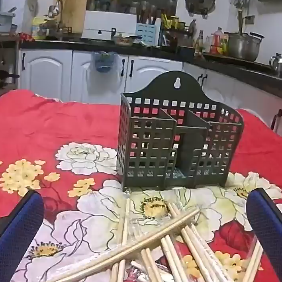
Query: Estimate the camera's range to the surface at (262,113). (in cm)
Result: Around 80.5 cm
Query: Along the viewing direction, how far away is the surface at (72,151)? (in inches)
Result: Around 16.2 in
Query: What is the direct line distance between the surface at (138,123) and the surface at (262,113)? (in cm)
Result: Around 66.6 cm
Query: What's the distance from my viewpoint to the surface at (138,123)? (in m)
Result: Around 0.308 m
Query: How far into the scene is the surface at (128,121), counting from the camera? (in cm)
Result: Around 30.9 cm
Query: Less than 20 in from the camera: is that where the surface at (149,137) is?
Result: Yes
